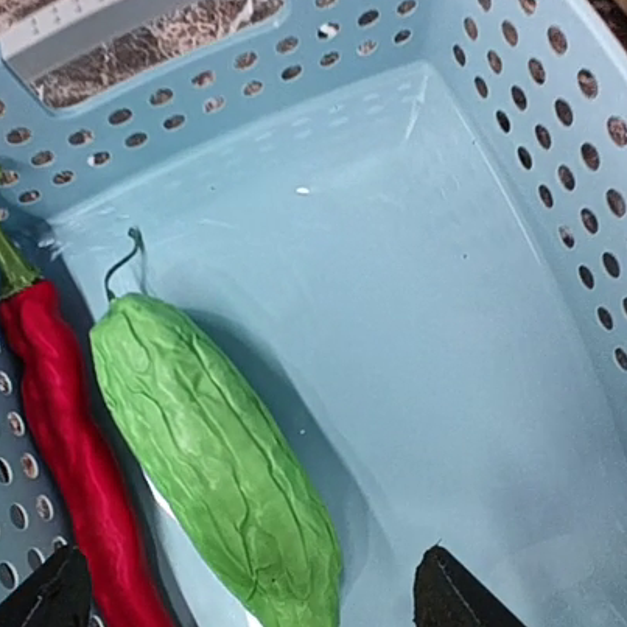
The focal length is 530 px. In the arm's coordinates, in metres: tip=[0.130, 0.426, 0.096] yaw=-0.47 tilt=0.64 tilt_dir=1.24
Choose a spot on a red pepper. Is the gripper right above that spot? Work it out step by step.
Red pepper: pixel (77, 455)
Spot straight below the gripper: (269, 531)
Offset right in the picture: about -0.065 m
Offset up in the picture: about 0.017 m
Picture right, in the arm's axes = (cos(yaw), sin(yaw)) = (cos(-0.47), sin(-0.47)) = (0.892, -0.453)
Picture up, in the arm's axes = (-sin(yaw), cos(yaw)) = (0.453, 0.892)
Move = offset right * picture right + offset up * picture up = -0.065 * (0.892, -0.453) + 0.017 * (0.453, 0.892) = (-0.050, 0.045) m
Goal = tip + move = (0.130, 0.426) + (-0.050, 0.045) = (0.080, 0.471) m
Distance to move = sqrt((-0.050)^2 + 0.045^2) = 0.067 m
Lined up (within 0.02 m)? 0.067 >= 0.02, so no
